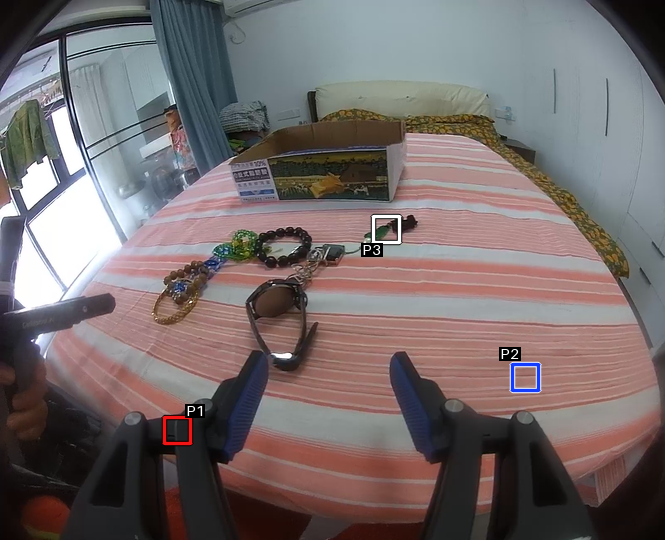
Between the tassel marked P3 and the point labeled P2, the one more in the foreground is the point labeled P2.
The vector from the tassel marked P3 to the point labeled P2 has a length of 22.3 centimetres.
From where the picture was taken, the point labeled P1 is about 6.0 centimetres away.
